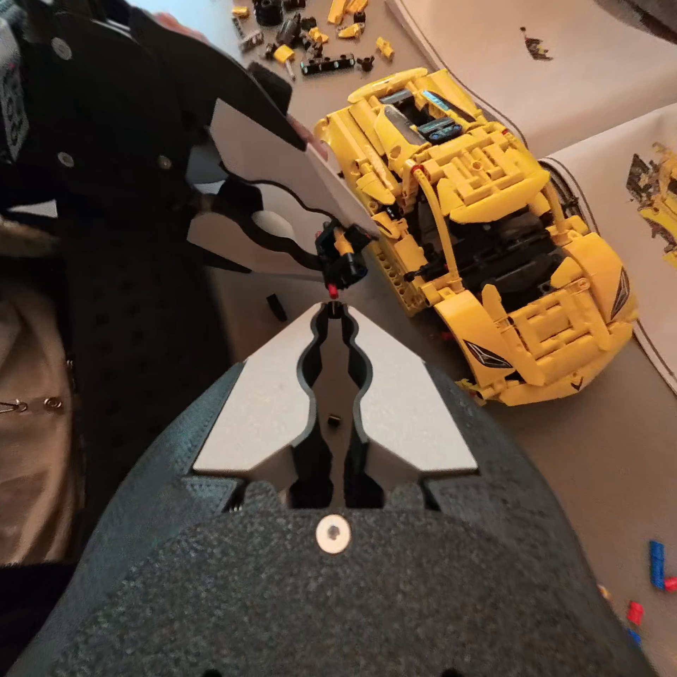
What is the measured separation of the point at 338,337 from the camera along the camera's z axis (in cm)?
21.6

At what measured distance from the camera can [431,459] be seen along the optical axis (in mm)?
66

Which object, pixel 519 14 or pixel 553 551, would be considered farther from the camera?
pixel 519 14

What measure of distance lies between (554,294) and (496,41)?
29.8cm

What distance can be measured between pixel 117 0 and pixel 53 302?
22.0cm

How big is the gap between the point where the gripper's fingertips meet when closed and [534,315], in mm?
124

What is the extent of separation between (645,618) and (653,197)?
11.36 inches

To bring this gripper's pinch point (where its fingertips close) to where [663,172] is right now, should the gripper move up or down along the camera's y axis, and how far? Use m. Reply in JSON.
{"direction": "up", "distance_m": 0.118}

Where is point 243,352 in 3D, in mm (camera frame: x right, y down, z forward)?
(-72, 11, 215)

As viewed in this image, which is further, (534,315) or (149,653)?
(534,315)

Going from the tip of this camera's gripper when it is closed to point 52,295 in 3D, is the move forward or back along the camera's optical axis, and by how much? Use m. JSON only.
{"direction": "forward", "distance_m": 0.091}

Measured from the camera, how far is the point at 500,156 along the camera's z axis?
17.4 centimetres

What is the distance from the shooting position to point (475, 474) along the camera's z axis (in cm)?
6.3

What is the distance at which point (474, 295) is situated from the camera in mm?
180

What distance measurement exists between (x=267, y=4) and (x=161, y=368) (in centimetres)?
39.4

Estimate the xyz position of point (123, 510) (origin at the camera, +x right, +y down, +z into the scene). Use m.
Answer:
(-0.043, 0.034, 0.056)

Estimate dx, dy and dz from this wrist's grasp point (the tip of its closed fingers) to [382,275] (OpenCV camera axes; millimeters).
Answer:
(37, -36, 77)

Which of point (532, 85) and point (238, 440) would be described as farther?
point (532, 85)

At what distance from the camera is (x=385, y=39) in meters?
0.30

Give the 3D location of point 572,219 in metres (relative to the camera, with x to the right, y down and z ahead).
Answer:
(0.156, -0.079, 0.190)

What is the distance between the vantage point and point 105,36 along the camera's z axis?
102 mm

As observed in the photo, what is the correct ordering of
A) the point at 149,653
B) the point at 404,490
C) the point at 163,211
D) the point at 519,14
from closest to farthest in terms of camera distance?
1. the point at 149,653
2. the point at 404,490
3. the point at 163,211
4. the point at 519,14

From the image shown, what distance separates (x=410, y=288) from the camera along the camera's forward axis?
194mm

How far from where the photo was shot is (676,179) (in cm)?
22.8

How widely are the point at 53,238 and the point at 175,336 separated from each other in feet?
0.43

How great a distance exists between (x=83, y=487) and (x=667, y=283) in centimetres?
47.0

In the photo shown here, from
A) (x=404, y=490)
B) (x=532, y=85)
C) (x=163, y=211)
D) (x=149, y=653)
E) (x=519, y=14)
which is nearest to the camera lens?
(x=149, y=653)
